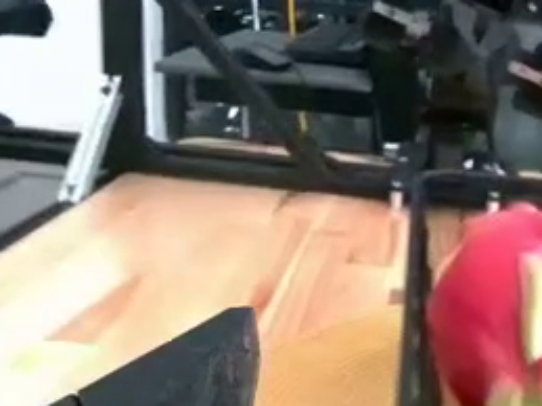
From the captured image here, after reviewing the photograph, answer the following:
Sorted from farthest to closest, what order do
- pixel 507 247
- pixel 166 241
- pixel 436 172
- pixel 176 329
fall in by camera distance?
pixel 436 172
pixel 166 241
pixel 176 329
pixel 507 247

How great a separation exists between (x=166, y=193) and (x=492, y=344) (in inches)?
21.62

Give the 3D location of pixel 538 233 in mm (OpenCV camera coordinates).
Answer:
(116, 13, 277)

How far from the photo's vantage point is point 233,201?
746 mm

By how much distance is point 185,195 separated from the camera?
2.484 feet

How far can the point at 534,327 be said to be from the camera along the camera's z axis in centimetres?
23.4

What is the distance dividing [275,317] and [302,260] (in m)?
0.104

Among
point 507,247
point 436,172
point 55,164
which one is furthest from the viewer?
point 55,164

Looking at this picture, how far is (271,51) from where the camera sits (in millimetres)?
1164

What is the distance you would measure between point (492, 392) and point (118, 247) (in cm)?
43.8

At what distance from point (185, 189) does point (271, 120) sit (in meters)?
0.121

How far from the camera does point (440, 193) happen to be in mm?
737

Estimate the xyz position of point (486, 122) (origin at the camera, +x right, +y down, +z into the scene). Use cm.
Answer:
(24.1, -9.1, 73.0)

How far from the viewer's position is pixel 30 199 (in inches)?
29.20

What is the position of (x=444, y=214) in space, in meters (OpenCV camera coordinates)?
(0.189, 0.013, 0.717)

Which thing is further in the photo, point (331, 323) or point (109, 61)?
point (109, 61)

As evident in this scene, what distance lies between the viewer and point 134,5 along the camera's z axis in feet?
2.516

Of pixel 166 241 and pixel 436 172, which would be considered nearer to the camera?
pixel 166 241

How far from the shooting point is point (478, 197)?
0.730 metres

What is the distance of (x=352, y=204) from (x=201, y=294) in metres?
0.263

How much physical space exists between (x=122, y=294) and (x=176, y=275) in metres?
0.049

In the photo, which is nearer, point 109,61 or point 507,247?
point 507,247

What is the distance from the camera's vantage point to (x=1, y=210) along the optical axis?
0.713 metres
